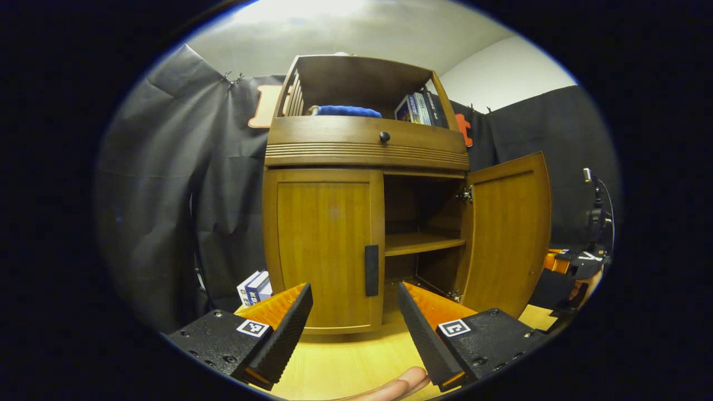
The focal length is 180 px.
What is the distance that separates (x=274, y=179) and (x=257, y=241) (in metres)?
0.50

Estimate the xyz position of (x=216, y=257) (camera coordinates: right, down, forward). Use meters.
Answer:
(-0.571, 0.250, 0.540)

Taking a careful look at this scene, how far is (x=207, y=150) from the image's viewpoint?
1.676 feet

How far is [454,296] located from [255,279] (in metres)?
0.61

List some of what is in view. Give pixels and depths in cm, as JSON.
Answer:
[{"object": "wooden shoe cabinet", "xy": [365, 156], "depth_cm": 38.0}, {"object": "dark upright handle", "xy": [371, 270], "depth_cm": 35.4}, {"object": "round knob", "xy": [384, 136], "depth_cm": 37.3}, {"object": "blue cloth", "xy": [342, 111], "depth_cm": 40.4}, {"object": "inner shelf", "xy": [423, 243], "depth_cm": 46.3}]

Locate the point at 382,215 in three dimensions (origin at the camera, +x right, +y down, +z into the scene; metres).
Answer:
(0.061, 0.029, 0.389)

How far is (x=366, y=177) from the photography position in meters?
0.39

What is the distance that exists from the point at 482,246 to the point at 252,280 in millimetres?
640

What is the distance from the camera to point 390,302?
57.0cm

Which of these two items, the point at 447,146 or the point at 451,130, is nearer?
the point at 447,146

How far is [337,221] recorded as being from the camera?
14.71 inches

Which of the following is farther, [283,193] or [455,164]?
[455,164]

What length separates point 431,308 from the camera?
0.10 m

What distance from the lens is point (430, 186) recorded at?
2.115 feet

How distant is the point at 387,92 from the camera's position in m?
0.67

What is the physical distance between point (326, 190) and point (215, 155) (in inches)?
24.10

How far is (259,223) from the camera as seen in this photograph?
70.0 centimetres

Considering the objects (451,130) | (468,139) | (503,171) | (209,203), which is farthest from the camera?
(468,139)
